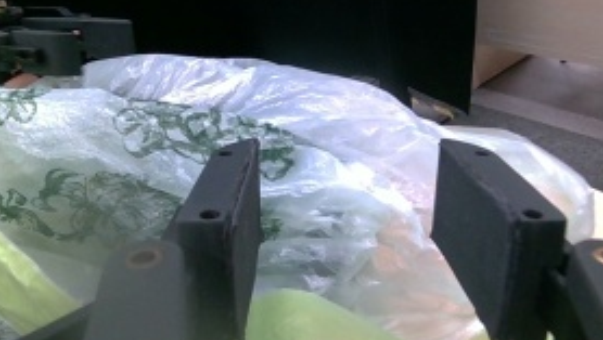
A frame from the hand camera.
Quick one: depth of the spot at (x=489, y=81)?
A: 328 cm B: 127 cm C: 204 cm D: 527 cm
C
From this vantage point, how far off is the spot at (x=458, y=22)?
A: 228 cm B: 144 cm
B
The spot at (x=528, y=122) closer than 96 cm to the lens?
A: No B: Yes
A
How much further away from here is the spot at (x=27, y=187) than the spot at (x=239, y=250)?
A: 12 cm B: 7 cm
B
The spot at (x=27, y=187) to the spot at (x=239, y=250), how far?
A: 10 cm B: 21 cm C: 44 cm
A
